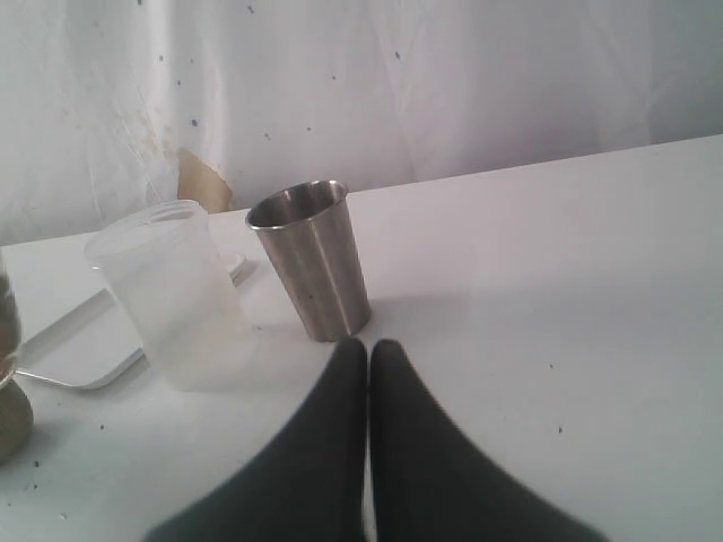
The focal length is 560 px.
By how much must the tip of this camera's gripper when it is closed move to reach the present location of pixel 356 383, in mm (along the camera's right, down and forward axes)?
(-2, -10, -24)

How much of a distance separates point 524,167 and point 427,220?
6.34 inches

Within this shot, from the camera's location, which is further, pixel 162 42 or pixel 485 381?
pixel 162 42

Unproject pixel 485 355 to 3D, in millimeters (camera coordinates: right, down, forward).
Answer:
(92, 80, 412)

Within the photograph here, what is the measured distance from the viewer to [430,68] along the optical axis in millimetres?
739

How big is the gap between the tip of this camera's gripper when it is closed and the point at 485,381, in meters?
0.288

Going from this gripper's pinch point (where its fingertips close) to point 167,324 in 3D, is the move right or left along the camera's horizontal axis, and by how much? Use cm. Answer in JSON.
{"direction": "left", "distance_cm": 15.1}

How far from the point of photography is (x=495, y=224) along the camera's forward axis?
597 millimetres

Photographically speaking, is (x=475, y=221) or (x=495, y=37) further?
(x=495, y=37)

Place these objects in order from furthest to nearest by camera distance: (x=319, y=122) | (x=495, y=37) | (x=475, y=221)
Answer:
(x=319, y=122)
(x=495, y=37)
(x=475, y=221)

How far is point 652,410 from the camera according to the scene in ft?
1.074

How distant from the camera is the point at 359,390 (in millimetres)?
94

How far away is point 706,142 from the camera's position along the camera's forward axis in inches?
24.83

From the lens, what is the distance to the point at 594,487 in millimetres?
295

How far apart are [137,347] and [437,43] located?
51.2 centimetres

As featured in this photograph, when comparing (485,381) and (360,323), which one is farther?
(360,323)

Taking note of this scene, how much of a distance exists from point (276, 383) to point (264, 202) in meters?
0.152

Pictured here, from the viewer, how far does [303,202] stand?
48.8 centimetres

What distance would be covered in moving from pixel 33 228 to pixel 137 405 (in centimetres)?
76.4

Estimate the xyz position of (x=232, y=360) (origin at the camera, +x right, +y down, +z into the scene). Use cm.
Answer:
(-11.2, 10.0, 48.6)

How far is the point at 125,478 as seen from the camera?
40.1 centimetres

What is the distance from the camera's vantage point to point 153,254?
406mm

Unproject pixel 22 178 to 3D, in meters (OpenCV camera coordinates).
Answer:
(-0.618, -0.123, 1.027)

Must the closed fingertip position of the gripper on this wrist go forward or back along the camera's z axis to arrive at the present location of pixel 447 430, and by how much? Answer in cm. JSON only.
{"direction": "back", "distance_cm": 3.7}

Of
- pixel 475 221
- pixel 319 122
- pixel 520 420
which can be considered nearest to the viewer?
pixel 520 420

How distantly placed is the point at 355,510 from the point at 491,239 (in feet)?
1.724

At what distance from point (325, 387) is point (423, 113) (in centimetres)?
71.5
